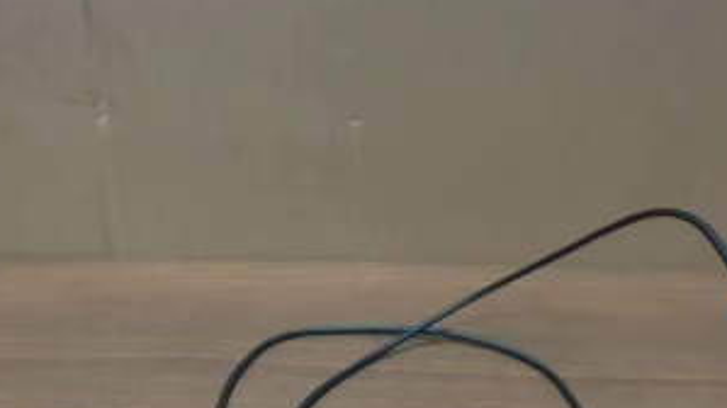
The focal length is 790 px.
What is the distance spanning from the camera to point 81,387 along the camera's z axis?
451mm

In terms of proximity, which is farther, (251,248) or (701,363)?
(251,248)

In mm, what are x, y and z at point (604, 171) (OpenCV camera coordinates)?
(184, -24, 623)

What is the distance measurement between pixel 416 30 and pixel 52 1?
26.3cm

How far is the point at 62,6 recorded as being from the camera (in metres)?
0.57

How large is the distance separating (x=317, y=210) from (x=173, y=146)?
0.12 m

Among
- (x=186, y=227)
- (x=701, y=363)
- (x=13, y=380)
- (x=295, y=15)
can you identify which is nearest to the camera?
(x=13, y=380)

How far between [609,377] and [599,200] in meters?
0.18

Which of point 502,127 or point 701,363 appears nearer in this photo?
point 701,363

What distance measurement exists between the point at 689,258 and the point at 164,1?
452 mm

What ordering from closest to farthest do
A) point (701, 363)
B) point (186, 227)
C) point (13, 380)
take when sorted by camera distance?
point (13, 380) < point (701, 363) < point (186, 227)

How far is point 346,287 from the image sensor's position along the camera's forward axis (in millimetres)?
594

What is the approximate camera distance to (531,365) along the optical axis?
493 millimetres

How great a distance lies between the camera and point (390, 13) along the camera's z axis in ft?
1.91

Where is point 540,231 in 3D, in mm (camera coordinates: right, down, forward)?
(140, 23, 637)

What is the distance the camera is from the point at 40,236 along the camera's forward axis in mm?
627

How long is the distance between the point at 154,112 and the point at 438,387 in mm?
301

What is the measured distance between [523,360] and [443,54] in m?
0.23

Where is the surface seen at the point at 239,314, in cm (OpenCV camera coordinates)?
(-8.7, 7.8, 54.5)

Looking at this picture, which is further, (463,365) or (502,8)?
(502,8)

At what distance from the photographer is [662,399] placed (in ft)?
1.52

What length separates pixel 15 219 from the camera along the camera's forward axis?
24.47 inches

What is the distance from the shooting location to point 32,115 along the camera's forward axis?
1.959 ft
